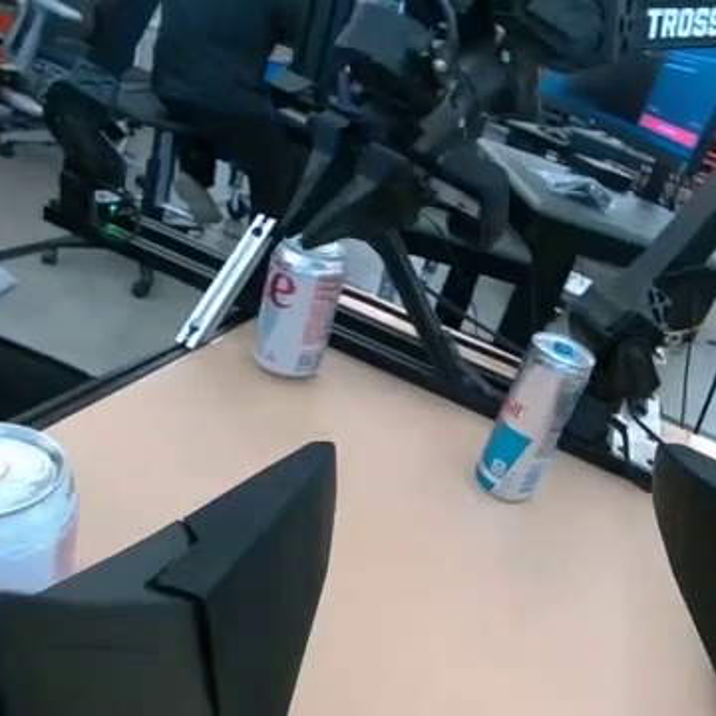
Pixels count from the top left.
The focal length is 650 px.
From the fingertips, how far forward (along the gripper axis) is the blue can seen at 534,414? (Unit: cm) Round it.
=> 38 centimeters
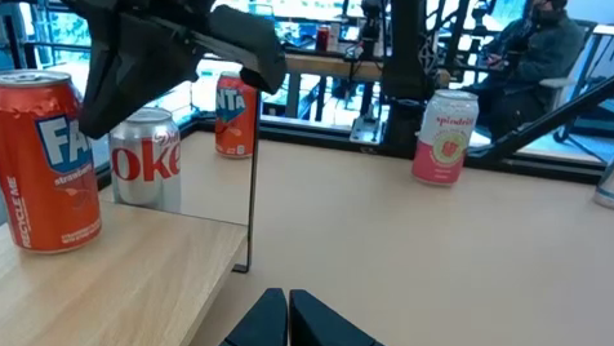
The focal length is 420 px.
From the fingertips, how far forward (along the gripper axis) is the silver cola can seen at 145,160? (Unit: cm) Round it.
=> 29 centimeters
